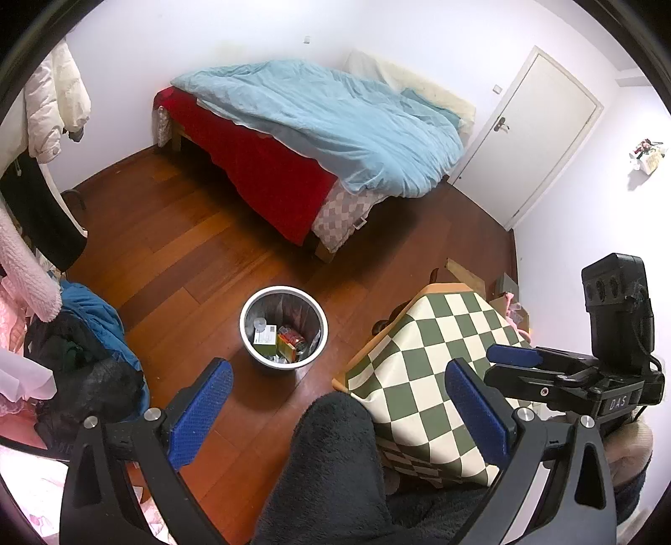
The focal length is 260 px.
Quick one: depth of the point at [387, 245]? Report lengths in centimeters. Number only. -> 148.3
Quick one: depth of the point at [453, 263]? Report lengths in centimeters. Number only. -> 126.4
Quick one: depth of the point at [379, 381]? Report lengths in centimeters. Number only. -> 51.6
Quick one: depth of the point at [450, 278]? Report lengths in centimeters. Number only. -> 79.8
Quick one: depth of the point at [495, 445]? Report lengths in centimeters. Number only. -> 6.3
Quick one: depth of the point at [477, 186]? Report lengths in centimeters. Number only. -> 243.0
